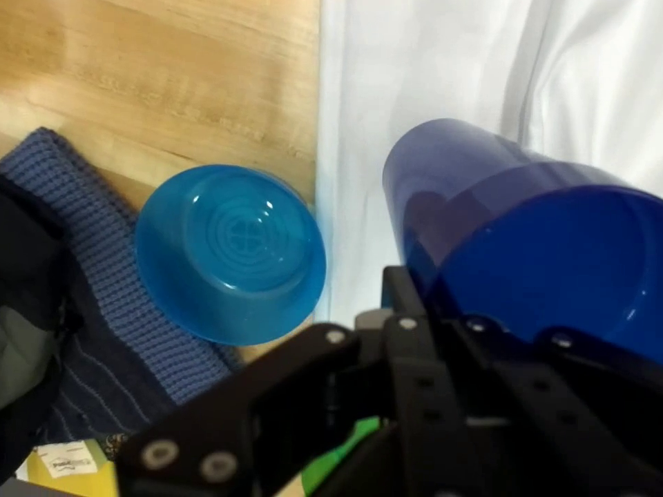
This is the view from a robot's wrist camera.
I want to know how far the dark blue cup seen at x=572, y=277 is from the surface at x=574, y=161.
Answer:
130 mm
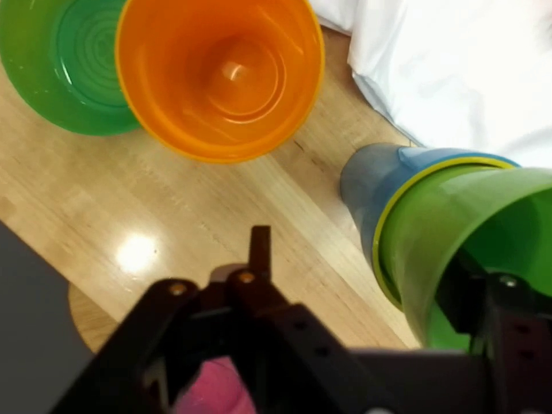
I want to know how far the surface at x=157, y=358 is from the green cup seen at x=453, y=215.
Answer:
108 mm
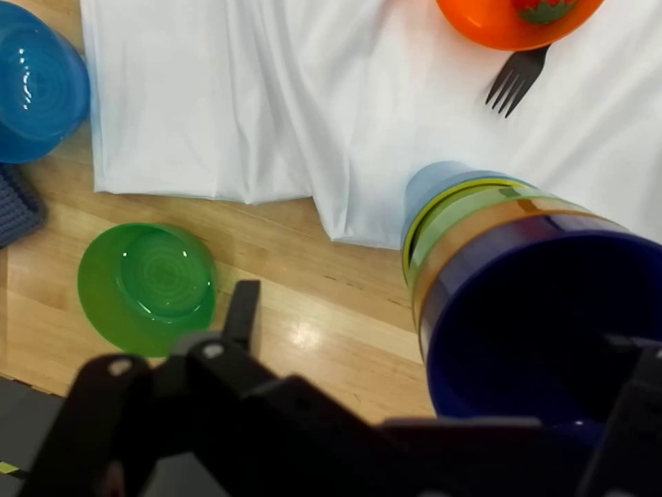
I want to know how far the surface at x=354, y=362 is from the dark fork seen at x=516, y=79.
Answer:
272 mm
